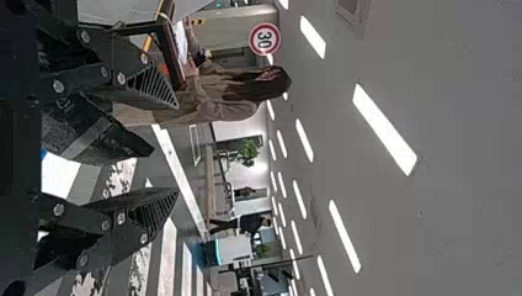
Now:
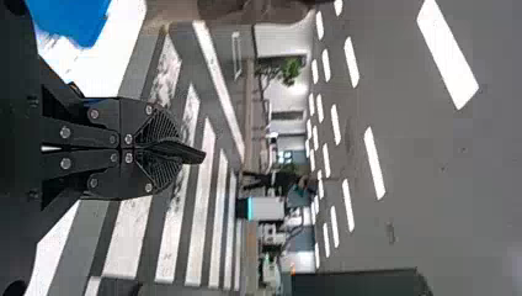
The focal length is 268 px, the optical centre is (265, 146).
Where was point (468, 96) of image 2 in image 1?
[411, 164]
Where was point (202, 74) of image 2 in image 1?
[160, 166]
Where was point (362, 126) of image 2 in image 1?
[325, 198]
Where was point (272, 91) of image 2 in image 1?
[234, 173]
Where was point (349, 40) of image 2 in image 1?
[298, 121]
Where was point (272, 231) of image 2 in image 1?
out of view
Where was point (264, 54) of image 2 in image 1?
[222, 139]
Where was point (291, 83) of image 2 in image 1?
[251, 163]
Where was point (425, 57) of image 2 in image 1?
[367, 132]
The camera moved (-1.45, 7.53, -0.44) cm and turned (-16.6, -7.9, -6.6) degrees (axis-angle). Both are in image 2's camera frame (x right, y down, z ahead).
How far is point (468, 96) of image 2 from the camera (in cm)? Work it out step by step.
Same point in image 1: (411, 164)
Lens distortion: small
Without the rotation = (411, 164) rotated by (16.6, 7.9, 6.6) degrees = (467, 104)
Shift in y = 104 - 96 = 8 px, too small to triangulate
Depth by eye: about 219.9 cm
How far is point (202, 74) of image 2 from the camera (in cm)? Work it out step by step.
Same point in image 1: (160, 166)
Lens distortion: small
Without the rotation = (160, 166) rotated by (16.6, 7.9, 6.6) degrees = (202, 78)
Shift in y = 78 - 74 = 4 px, too small to triangulate
Depth by eye: about 391.4 cm
